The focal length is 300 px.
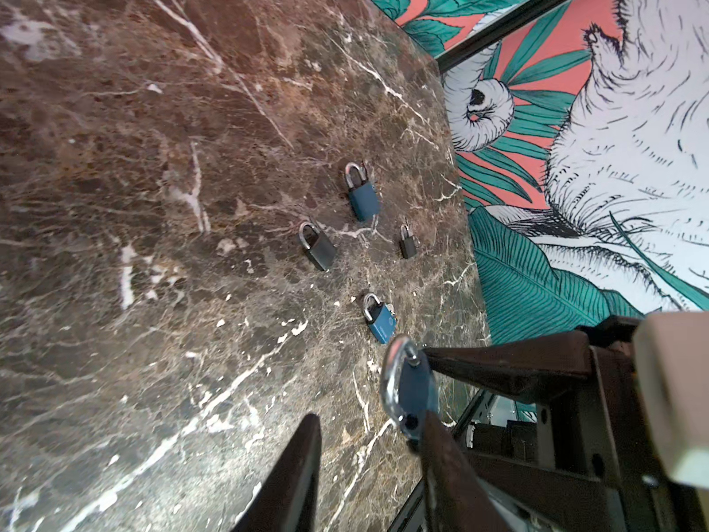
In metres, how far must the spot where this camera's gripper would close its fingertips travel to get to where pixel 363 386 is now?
0.28

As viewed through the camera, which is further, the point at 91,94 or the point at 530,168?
the point at 530,168

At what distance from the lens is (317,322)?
0.32 meters

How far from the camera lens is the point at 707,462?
0.06 m

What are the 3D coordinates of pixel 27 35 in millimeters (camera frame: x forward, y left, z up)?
(182, 195, 129)

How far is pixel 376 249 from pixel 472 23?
607 millimetres

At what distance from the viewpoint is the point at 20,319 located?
167mm

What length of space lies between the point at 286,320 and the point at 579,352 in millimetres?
232

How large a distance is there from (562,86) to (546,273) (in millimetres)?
388

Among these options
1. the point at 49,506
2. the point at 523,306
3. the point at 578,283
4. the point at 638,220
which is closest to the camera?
the point at 49,506

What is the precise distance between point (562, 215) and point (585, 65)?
0.29m

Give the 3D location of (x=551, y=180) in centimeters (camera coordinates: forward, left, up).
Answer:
(66.0, -45.2, 18.4)

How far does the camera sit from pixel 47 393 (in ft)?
0.56

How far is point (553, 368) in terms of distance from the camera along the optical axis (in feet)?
0.44

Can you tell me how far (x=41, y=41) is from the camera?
0.610ft

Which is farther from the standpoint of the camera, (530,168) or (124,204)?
(530,168)

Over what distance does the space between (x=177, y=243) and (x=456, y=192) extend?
0.60 metres

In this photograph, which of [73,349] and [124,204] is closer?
[73,349]

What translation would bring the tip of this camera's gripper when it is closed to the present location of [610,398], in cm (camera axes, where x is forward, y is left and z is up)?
(2.4, -10.2, -0.3)

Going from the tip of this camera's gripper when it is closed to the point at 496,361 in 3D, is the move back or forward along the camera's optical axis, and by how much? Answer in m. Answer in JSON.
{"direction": "forward", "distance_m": 0.050}

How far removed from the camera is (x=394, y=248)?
45.1 centimetres

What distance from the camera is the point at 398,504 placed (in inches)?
14.92

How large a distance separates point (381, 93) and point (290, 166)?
26.4 centimetres

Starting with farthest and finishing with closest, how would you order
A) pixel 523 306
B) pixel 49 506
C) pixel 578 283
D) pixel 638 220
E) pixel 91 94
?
pixel 523 306 > pixel 578 283 > pixel 638 220 > pixel 91 94 > pixel 49 506

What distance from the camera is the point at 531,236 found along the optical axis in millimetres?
700

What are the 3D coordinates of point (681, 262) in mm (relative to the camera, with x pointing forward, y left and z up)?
(544, -625, 6)

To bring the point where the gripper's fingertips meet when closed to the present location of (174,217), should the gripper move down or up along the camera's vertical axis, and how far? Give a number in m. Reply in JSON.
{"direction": "up", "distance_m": 0.082}
